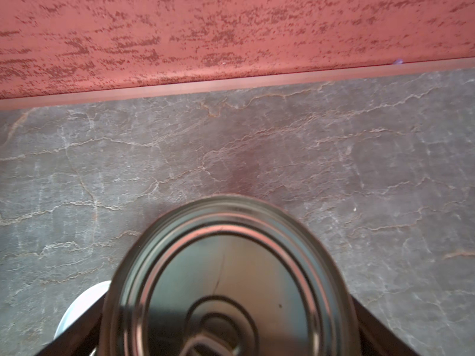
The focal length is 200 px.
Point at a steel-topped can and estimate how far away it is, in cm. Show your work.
Location: (228, 282)
Endpoints: (114, 275), (340, 275)
Size in pixels = 340 - 114 = 226 px
Physical size ≈ 8.0 cm
Distance from the camera = focal length * physical size / size in pixels = 200 * 8.0 / 226 = 7.1 cm
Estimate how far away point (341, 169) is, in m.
0.209
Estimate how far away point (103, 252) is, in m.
0.203
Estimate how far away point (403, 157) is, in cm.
20.7
